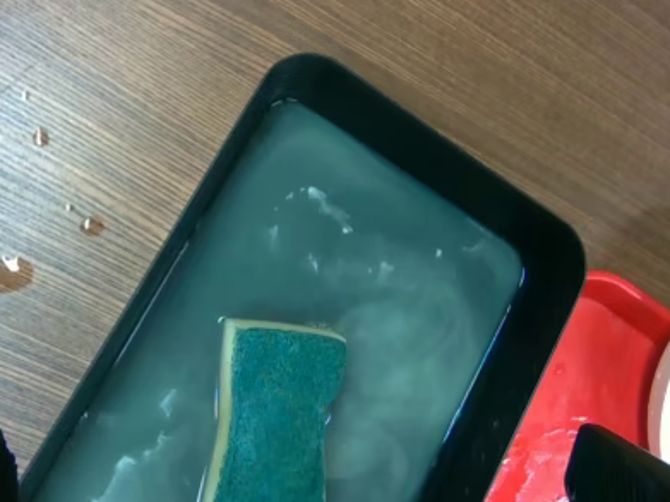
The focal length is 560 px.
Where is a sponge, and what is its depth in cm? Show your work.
Position in the image: (281, 369)
Endpoints: (218, 422), (323, 435)
Span in pixels = sqrt((323 - 218)**2 + (435 - 422)**2) = 106 px
Real span ~ 4.8 cm
Distance = focal length * real span / span in pixels = 560 * 4.8 / 106 = 25.4 cm
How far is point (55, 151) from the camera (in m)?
0.262
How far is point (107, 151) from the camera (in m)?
0.267
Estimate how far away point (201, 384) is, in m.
0.268
